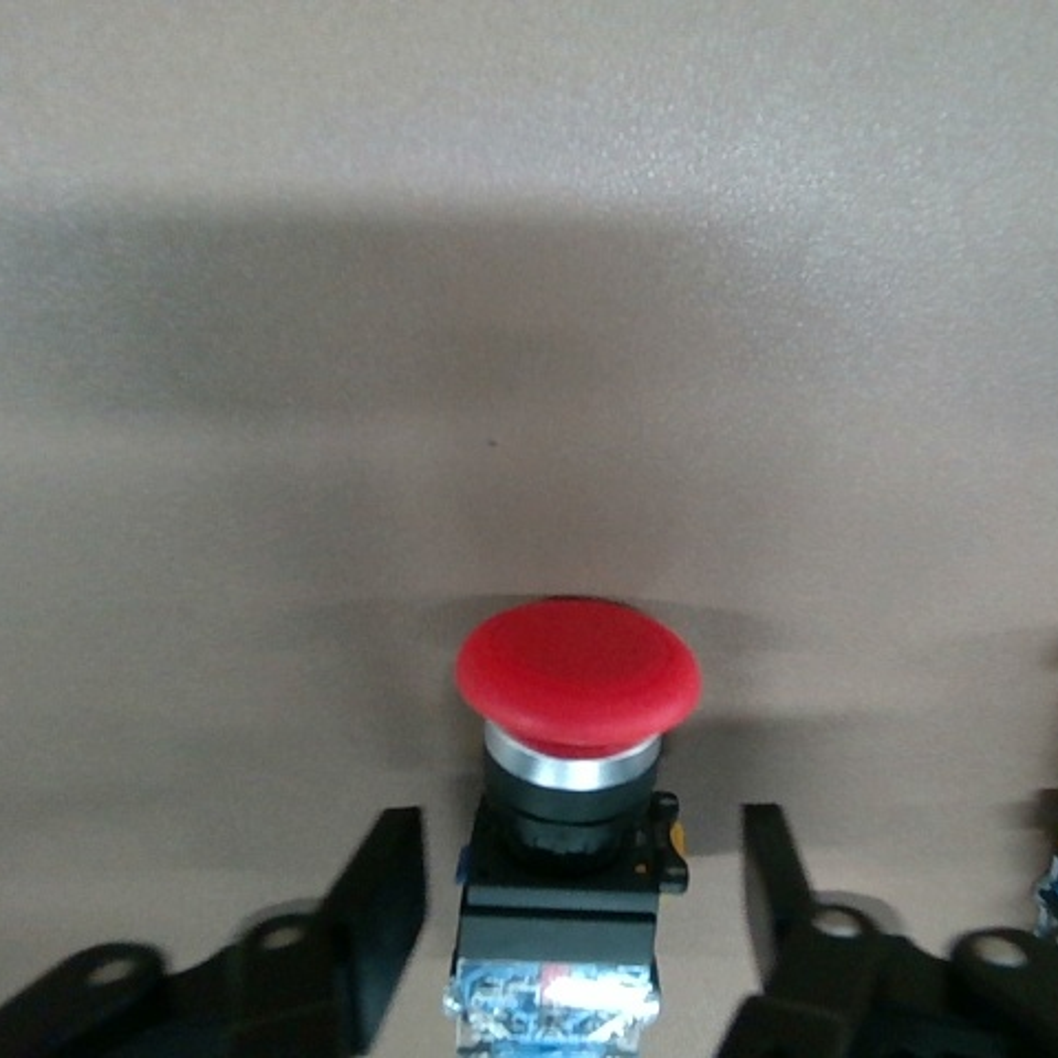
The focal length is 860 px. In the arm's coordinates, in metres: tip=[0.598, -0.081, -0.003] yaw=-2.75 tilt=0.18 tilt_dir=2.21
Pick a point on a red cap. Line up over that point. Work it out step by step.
Red cap: at (580, 677)
Spot straight below the gripper: (581, 842)
Offset right in the picture ~ 0.002 m
Offset up in the picture ~ 0.046 m
Picture right, in the arm's axes = (cos(yaw), sin(yaw)) = (cos(-2.75), sin(-2.75)) = (-0.924, -0.382)
Picture up, in the arm's axes = (-sin(yaw), cos(yaw)) = (0.382, -0.924)
Move = offset right * picture right + offset up * picture up = 0.002 * (-0.924, -0.382) + 0.046 * (0.382, -0.924) = (0.016, -0.043) m
New position = tip + move = (0.598, -0.081) + (0.016, -0.043) = (0.614, -0.124) m
Distance to move = sqrt(0.016**2 + (-0.043)**2) = 0.046 m
Lined up before moving (within 0.02 m)? 0.046 >= 0.02, so no
